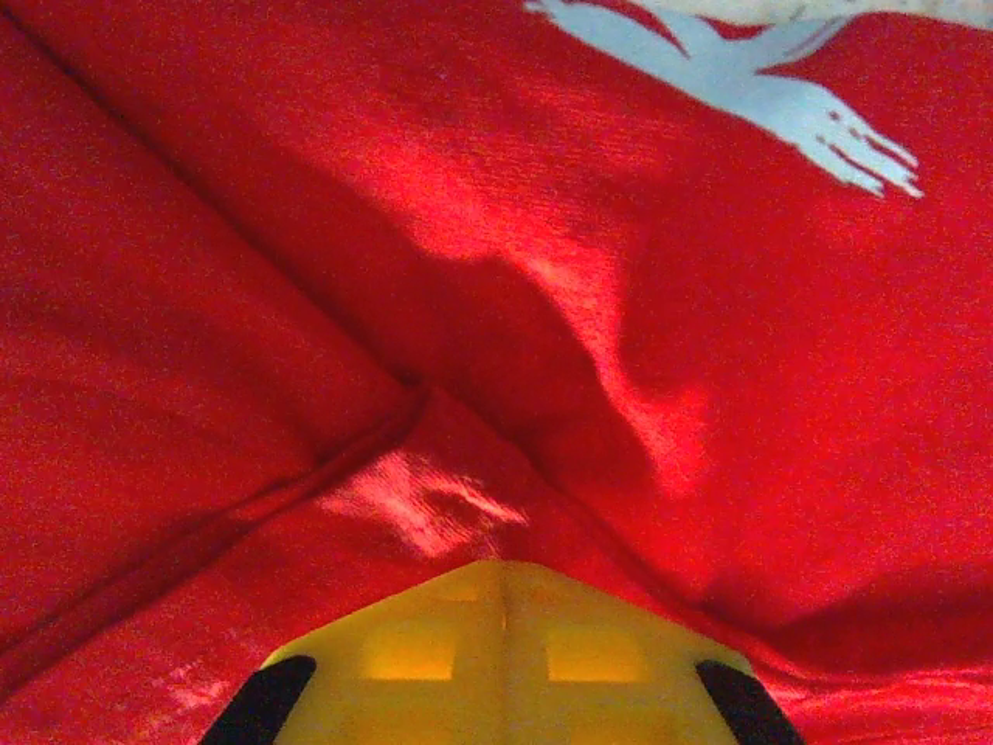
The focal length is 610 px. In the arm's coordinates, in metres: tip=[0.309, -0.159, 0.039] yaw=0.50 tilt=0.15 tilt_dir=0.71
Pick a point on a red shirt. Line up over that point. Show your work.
Red shirt: at (235, 311)
Where the gripper would land: (497, 555)
Gap right in the image ≈ -0.036 m
Gap up in the image ≈ 0.042 m
Image right, in the arm's axes = (cos(yaw), sin(yaw)) = (cos(0.50), sin(0.50)) = (0.878, 0.479)
Image up, in the arm's axes = (-sin(yaw), cos(yaw)) = (-0.479, 0.878)
Move = gap right × image right + gap up × image up = -0.036 × (0.878, 0.479) + 0.042 × (-0.479, 0.878) = (-0.052, 0.020) m
Target = tip + move = (0.309, -0.159) + (-0.052, 0.020) = (0.257, -0.139) m
Distance to move = √((-0.052)² + 0.020²) = 0.056 m
Lined up before the move (within 0.02 m)? 0.056 ≥ 0.02, so no
